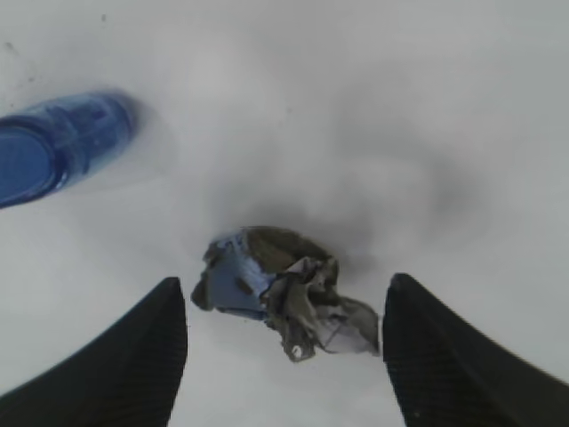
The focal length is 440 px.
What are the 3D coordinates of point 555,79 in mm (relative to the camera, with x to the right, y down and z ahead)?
(71, -31, 116)

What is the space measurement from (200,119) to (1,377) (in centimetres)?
13.5

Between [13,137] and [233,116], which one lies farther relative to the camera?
[233,116]

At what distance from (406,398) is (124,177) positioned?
10.0cm

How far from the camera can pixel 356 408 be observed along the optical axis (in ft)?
0.535

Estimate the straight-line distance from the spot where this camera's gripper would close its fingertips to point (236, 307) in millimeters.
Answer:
18

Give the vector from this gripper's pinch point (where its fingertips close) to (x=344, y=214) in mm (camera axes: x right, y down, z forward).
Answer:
(19, -20, 14)

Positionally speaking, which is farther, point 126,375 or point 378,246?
point 378,246

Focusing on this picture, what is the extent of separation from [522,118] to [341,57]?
0.171ft

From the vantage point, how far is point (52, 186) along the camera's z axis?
9.8cm

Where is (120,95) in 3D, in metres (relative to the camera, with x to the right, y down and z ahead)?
(-0.048, -0.029, 0.127)

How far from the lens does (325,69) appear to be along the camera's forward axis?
0.393 ft

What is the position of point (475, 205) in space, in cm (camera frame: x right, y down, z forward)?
(5.6, 0.3, 13.0)

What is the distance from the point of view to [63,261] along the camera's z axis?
14.9cm

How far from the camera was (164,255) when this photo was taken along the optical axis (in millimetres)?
145

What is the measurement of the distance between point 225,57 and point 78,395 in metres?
0.088

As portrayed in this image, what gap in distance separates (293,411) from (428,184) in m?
0.100

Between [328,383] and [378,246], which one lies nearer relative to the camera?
[378,246]

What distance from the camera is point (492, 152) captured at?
0.407 ft

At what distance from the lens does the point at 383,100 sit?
0.398 ft

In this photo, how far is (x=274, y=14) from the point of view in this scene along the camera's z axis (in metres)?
0.116

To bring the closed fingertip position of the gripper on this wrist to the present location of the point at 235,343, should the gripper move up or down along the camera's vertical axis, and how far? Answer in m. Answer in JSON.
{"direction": "down", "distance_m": 0.027}

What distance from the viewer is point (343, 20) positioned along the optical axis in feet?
0.377

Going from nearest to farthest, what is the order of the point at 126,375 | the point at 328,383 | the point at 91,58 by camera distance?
the point at 126,375 < the point at 91,58 < the point at 328,383

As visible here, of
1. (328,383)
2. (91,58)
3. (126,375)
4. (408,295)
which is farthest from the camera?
(328,383)

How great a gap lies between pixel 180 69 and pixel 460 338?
3.81 inches

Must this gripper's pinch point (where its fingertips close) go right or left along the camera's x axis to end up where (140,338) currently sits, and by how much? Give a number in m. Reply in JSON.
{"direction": "left", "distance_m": 0.027}
